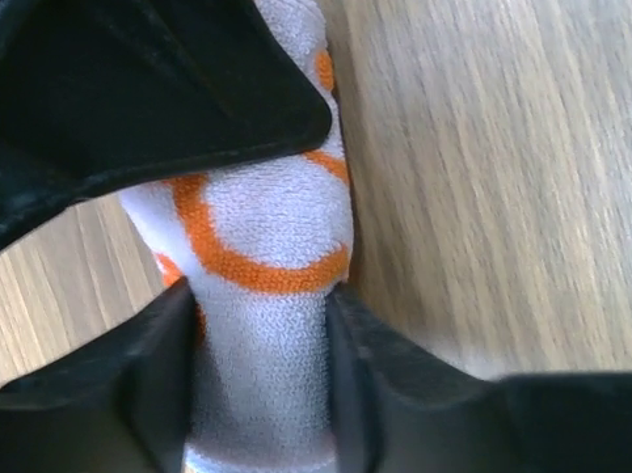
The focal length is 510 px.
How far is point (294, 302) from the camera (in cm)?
12.3
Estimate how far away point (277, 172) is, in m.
0.128
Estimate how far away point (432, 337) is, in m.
0.163
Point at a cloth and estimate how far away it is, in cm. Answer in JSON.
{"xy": [257, 235], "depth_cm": 12.3}
